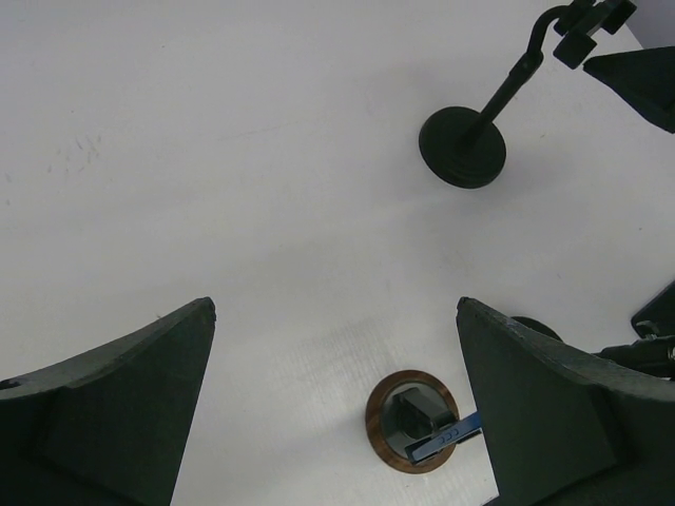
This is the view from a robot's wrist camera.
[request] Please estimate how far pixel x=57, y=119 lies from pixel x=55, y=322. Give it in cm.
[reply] Approximately 21.8 cm.
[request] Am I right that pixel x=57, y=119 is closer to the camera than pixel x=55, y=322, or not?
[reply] no
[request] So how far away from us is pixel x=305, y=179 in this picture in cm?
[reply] Maybe 46.3 cm.
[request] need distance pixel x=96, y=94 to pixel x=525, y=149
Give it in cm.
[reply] Around 52.2 cm.
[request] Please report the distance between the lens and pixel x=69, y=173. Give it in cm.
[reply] It's 41.4 cm away.
